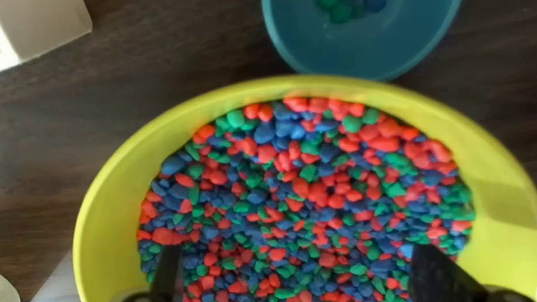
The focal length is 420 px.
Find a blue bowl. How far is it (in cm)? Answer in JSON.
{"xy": [371, 47], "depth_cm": 15.6}
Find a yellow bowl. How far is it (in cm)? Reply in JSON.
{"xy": [506, 258], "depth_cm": 15.5}
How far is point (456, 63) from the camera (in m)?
0.172
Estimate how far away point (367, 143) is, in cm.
15.3
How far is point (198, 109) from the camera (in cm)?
12.7
